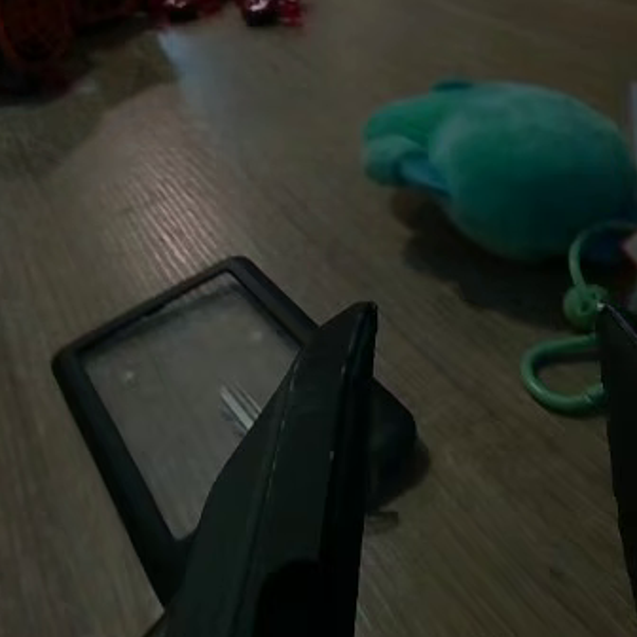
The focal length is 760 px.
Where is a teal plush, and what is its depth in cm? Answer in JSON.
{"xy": [527, 167], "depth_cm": 22.3}
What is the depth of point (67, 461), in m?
0.208
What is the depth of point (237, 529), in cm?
6.8
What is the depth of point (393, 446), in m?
0.191
